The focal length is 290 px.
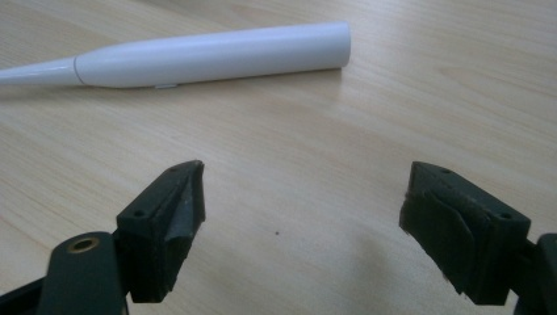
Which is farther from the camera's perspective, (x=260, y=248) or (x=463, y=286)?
(x=260, y=248)

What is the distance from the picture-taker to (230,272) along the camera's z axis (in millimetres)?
119

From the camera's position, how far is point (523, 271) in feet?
0.204

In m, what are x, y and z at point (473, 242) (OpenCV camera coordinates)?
(0.047, 0.020, 0.067)

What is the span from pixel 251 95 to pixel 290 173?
0.055 metres

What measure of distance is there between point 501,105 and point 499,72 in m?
0.027

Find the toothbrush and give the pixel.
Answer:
(210, 55)

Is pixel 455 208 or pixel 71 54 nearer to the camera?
pixel 455 208

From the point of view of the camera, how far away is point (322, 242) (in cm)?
12.4

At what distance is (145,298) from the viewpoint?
0.221 feet

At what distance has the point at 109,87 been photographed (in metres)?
0.165

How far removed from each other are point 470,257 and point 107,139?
165mm

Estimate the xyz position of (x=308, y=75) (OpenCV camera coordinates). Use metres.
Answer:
(0.018, -0.050, 0.171)

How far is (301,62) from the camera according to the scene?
0.529 feet

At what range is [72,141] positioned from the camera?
0.152m

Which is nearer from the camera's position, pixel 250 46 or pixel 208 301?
pixel 208 301

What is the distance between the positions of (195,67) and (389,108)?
110 millimetres

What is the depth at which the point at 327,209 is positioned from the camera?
13.1 cm
